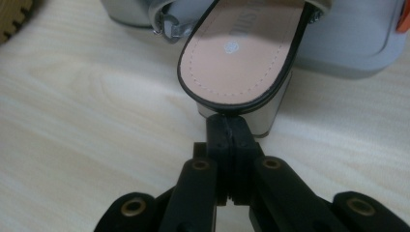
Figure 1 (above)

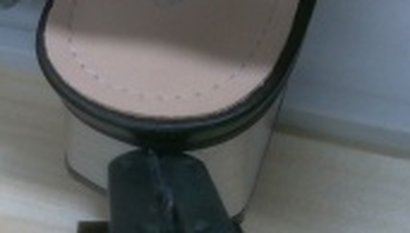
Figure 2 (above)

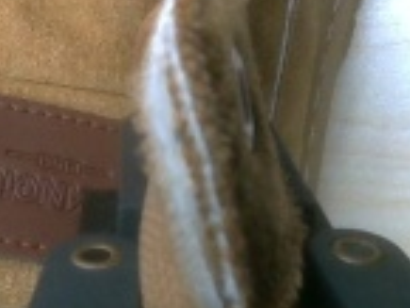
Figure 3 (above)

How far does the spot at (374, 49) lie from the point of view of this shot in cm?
18.1 cm
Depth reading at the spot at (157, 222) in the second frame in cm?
7.8 cm
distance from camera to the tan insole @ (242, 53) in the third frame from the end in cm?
9.3 cm
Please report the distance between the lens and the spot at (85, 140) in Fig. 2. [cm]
9.6 cm
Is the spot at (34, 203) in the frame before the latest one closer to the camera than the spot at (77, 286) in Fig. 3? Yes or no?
no
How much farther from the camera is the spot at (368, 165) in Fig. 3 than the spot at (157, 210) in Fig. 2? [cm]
10.3 cm
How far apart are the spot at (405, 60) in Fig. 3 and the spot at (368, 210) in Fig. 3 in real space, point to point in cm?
4.4 cm
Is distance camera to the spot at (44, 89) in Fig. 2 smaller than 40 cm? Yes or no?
yes
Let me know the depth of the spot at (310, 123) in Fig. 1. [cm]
14.1 cm
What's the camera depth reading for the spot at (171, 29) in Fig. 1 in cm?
17.6 cm
